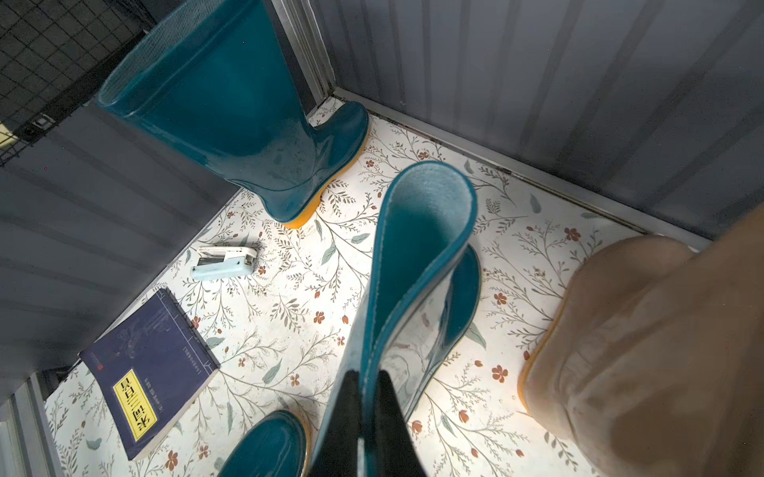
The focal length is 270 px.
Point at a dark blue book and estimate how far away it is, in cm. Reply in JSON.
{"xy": [152, 365], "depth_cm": 39.3}
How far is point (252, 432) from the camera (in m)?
0.306
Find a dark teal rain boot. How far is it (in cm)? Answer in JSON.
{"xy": [203, 86], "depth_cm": 23.6}
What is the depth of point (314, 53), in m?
0.540
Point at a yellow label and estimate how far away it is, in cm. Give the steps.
Position in the image: (133, 401)
Edges: (123, 376), (146, 431)
Apparent size = √((146 − 123)² + (431 − 376)²) = 60 px
Actual size ≈ 8.6 cm
Depth = focal length × actual size / apparent size = 270 × 8.6 / 60 = 38.7 cm
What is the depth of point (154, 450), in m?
0.356
